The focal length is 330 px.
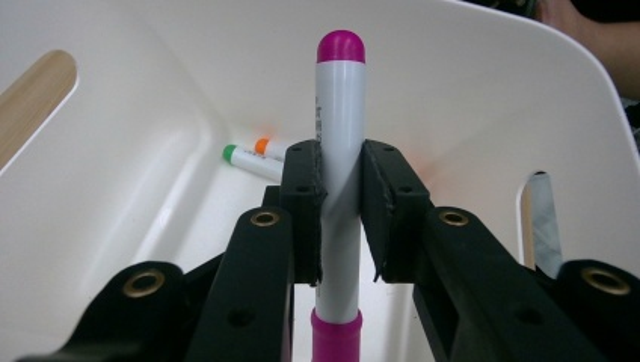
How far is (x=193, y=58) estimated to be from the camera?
8.36 inches

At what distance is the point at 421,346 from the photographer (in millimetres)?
208

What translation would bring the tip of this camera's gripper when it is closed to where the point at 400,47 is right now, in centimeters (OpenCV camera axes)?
(3.8, -6.6, 6.4)

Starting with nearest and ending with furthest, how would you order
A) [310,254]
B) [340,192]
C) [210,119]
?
[310,254] → [340,192] → [210,119]

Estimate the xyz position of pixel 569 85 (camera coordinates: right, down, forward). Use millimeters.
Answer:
(111, -43, 144)

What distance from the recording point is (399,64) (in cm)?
17.9

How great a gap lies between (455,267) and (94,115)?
214 mm

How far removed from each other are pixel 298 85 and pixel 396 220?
15.2 centimetres

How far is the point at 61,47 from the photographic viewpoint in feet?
0.54

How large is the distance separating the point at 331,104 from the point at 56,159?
16.4cm

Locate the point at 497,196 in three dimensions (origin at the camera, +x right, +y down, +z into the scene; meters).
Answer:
(0.102, 0.009, 0.187)

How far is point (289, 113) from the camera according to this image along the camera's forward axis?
23.5 cm

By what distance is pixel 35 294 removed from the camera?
0.18m

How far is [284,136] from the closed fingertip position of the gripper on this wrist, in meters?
0.15

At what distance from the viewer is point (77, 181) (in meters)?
0.19

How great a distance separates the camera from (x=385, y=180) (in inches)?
3.51

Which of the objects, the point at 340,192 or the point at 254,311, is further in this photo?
the point at 340,192

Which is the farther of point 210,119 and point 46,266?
point 210,119

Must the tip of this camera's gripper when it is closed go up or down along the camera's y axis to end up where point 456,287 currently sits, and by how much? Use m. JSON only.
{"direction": "down", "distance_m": 0.024}

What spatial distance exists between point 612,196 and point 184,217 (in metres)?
0.24

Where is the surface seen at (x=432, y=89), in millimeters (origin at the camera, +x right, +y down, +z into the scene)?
(64, -52, 187)

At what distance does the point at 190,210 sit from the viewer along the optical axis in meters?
0.24

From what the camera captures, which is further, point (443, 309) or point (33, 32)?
point (33, 32)

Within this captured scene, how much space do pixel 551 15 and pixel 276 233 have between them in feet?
1.04

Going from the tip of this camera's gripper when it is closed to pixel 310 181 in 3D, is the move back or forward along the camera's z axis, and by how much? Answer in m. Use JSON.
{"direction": "back", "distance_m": 0.021}

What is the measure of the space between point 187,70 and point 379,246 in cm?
19.3

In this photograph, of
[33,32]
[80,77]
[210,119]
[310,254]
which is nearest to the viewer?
[310,254]
